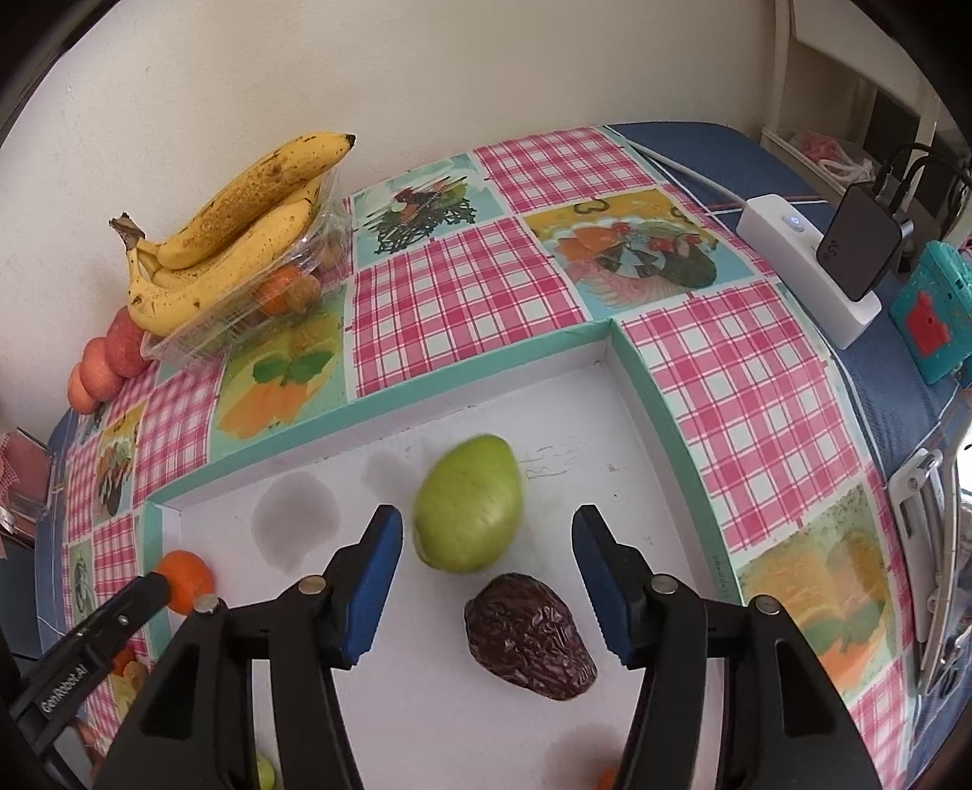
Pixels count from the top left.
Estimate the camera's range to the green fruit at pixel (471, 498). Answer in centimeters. 12.0 centimeters
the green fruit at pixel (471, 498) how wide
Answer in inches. 1.5 inches
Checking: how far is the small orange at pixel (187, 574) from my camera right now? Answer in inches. 5.5 inches
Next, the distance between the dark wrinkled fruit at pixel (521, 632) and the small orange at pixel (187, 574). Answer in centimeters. 17.6 centimeters
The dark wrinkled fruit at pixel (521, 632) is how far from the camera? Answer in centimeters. 10.3 centimeters
